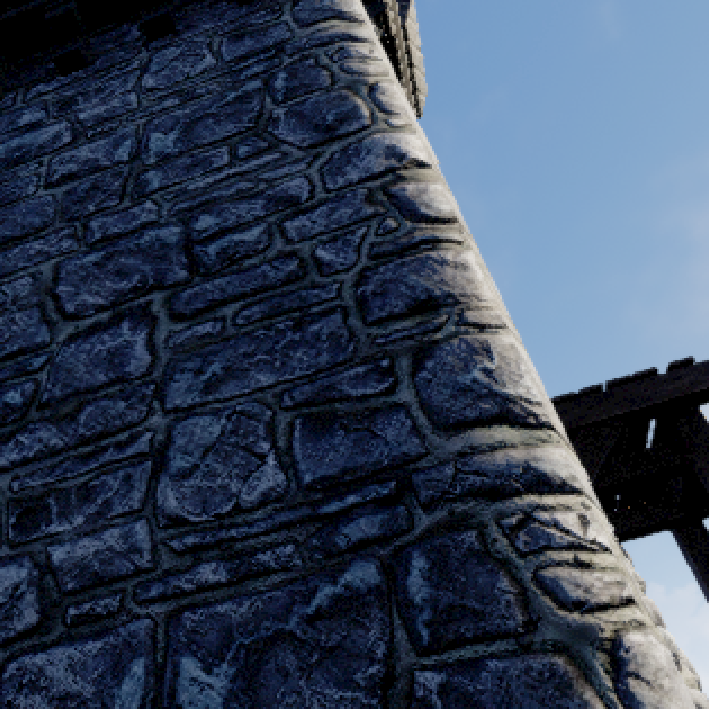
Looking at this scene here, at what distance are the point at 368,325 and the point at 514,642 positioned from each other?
216cm

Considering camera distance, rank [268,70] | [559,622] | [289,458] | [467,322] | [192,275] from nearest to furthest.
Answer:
[559,622]
[289,458]
[467,322]
[192,275]
[268,70]

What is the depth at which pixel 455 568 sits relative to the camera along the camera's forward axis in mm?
3298

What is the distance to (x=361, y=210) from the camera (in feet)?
17.3

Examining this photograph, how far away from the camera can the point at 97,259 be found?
18.7ft

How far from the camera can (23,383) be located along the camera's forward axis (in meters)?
4.93

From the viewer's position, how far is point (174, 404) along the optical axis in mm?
4454

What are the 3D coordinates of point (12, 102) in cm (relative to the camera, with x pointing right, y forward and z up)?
(-362, 797, 258)

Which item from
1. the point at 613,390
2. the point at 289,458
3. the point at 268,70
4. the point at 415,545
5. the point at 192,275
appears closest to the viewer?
the point at 415,545

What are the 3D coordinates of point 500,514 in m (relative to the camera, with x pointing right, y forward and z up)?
(0.70, 3.44, -0.79)

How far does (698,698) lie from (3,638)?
3544 millimetres

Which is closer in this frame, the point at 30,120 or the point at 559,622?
the point at 559,622

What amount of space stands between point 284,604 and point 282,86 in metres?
4.83

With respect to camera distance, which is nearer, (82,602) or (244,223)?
(82,602)

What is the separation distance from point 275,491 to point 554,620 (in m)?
1.58

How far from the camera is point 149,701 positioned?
3169 millimetres

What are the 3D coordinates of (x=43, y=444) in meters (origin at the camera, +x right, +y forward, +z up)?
(-1.99, 4.49, -0.59)

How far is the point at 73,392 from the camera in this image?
475 cm

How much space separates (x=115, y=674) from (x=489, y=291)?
309 cm

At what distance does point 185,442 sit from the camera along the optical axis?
13.8 feet

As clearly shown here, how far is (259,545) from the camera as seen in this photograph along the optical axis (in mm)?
3619

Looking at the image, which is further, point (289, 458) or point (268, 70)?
point (268, 70)

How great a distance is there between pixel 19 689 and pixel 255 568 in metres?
1.36
